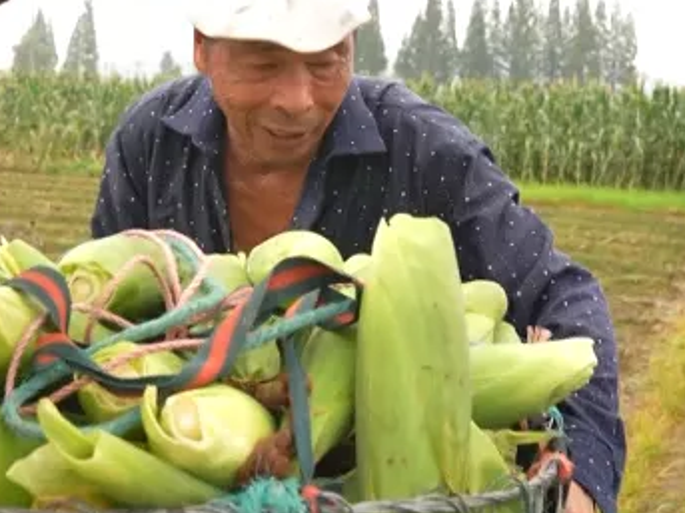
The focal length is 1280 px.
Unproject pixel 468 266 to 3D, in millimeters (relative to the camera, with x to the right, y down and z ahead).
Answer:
(218, 16, 2258)

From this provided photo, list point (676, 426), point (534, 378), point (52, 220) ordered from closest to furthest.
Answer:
point (534, 378) → point (676, 426) → point (52, 220)

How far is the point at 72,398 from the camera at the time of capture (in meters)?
1.08

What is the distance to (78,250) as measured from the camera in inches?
50.0

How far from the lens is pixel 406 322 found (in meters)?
1.12

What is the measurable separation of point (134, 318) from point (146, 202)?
4.46 feet

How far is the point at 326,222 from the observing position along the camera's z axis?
239cm

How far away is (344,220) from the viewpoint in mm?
2386

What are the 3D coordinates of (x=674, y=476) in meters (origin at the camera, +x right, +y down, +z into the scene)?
(1.53, 1.01, 6.12)

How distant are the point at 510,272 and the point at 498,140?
69.6ft

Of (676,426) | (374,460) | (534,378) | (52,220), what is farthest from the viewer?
(52,220)

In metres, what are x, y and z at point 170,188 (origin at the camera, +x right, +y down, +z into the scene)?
(-0.34, -0.14, 2.53)

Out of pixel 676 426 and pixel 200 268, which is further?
pixel 676 426

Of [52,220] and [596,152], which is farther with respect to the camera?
[596,152]

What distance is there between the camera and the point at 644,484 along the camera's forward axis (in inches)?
227

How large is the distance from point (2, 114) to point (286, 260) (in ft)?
81.9

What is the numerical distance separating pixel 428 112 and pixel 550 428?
1.07 meters

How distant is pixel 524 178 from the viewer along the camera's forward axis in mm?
23158

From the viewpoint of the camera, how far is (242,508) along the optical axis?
0.96 metres

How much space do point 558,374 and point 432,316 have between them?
0.22 m

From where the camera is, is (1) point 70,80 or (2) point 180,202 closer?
(2) point 180,202

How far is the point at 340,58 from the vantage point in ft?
7.46

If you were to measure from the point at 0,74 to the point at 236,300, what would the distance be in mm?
26634
